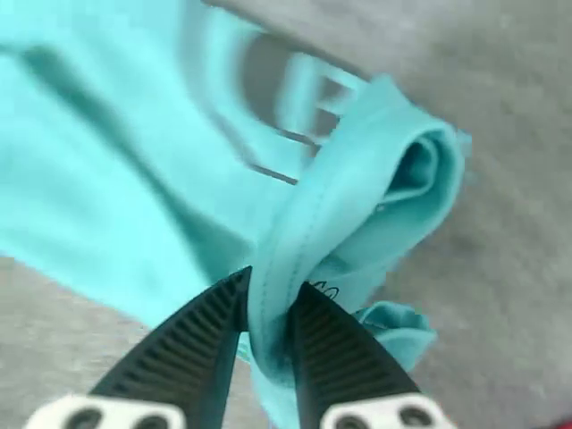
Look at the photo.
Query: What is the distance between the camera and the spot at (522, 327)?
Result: About 20.3 cm
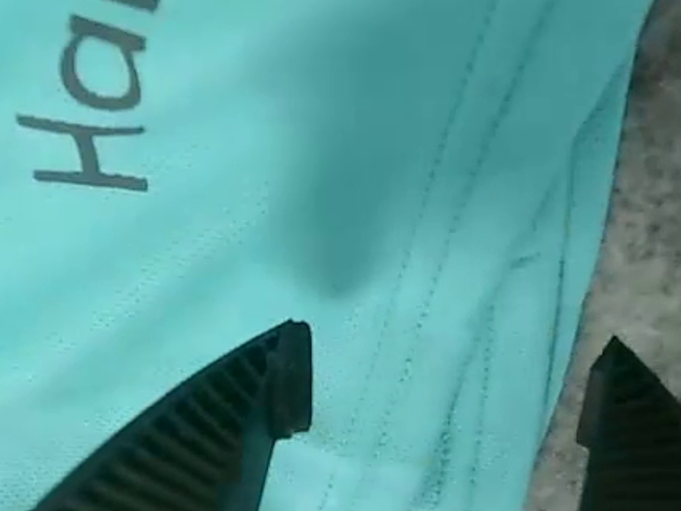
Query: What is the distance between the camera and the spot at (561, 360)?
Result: About 14.3 cm
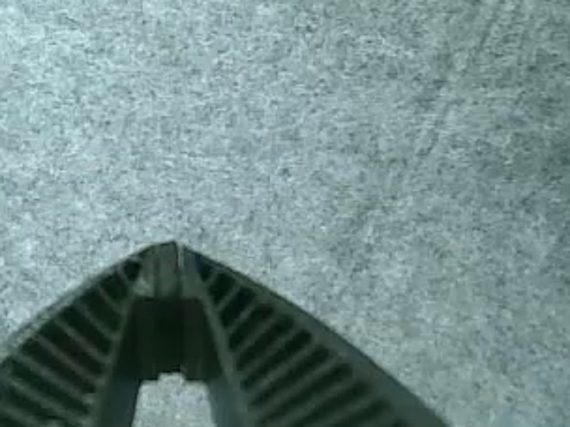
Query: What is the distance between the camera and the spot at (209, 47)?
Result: About 28.1 cm
